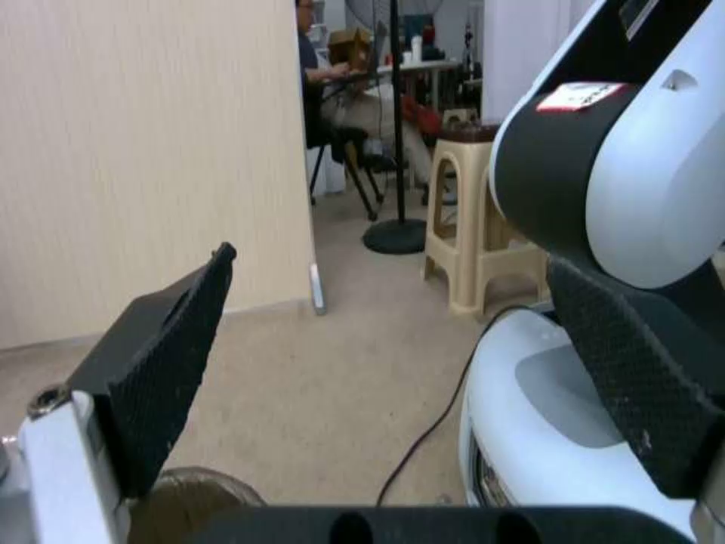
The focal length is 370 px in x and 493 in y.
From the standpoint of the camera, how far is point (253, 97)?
119.3cm

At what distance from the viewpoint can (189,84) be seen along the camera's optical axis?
114.9 cm

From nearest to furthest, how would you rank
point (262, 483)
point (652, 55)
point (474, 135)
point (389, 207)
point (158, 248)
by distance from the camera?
point (652, 55), point (262, 483), point (474, 135), point (158, 248), point (389, 207)

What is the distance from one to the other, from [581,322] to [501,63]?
164.7 centimetres

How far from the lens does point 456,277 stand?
1200mm

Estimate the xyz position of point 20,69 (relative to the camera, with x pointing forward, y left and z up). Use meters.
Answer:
(1.055, 0.992, 0.439)

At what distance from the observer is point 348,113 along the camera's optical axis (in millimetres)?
1940

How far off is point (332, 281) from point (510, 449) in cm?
107.8

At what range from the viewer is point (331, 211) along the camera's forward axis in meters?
2.406

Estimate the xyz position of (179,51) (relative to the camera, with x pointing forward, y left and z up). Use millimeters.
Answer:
(1124, 569, 510)

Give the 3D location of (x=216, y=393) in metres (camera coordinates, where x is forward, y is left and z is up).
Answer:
(0.954, 0.384, -0.236)

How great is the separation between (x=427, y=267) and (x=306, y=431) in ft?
2.530

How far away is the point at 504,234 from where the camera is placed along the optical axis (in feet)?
4.152

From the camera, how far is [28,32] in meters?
1.041

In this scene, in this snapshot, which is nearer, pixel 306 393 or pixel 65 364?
pixel 306 393

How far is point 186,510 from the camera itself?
1.243ft

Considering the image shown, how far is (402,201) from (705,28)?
149.9cm

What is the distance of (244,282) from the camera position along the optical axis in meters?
1.306

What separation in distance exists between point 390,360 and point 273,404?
32.3cm

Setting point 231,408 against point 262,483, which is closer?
point 262,483

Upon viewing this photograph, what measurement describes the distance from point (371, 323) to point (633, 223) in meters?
0.926

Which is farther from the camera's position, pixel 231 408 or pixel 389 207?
pixel 389 207

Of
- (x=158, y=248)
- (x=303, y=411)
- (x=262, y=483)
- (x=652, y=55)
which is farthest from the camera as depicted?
(x=158, y=248)
